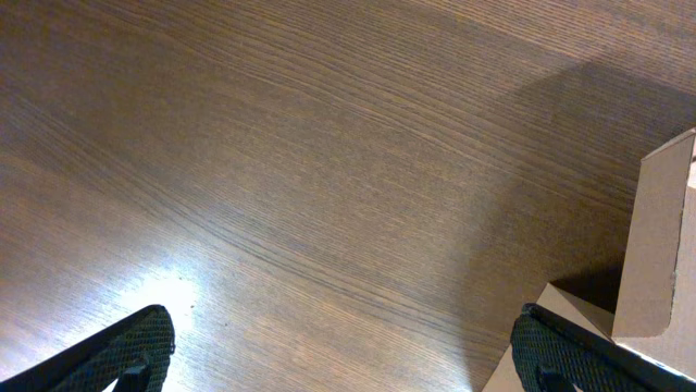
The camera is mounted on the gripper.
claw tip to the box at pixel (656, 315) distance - 7.5 inches
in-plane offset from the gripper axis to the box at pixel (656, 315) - right 6.5 inches and down 2.6 inches
